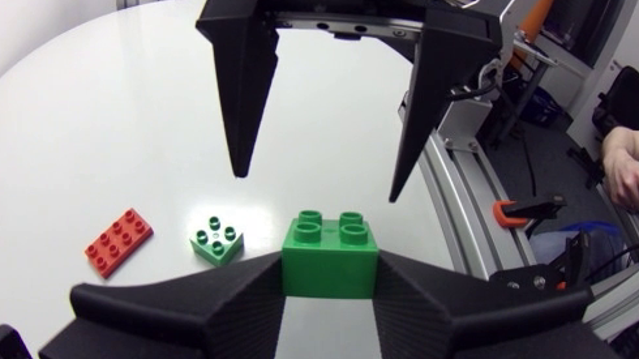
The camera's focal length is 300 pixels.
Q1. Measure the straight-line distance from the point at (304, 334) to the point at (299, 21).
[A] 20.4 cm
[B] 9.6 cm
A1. A

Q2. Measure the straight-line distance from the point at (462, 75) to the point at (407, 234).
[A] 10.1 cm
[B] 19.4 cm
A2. B

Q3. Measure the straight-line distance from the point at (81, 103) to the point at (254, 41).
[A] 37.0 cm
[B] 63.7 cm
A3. A

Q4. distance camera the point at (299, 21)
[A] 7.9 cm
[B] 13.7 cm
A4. B

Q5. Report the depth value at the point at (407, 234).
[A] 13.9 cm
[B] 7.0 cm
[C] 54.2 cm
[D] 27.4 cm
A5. D

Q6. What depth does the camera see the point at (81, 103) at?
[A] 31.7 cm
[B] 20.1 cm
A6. A

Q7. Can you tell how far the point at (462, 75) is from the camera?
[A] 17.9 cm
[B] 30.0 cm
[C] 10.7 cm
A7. C

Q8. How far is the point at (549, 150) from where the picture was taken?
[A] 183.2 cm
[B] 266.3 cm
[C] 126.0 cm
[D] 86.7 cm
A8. A

